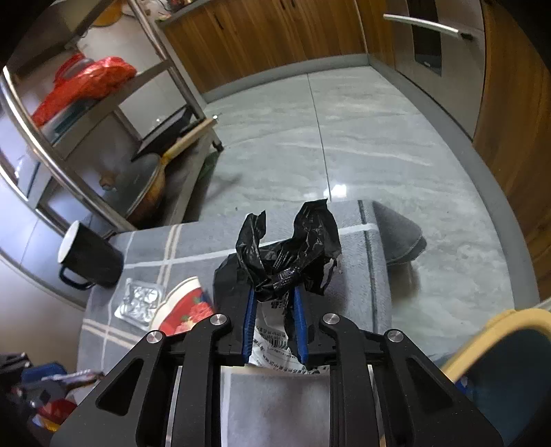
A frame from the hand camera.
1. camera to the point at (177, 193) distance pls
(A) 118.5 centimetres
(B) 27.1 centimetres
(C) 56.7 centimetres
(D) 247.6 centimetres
(C)
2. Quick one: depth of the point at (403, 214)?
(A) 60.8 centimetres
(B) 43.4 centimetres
(B)
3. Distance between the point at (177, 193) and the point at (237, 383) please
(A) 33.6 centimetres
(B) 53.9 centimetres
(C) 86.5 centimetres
(B)
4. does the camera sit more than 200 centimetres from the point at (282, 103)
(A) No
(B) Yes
(A)
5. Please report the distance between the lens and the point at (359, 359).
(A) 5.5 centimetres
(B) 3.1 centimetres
(A)
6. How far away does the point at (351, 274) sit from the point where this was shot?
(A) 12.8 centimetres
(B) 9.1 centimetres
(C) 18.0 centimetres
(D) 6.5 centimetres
(C)
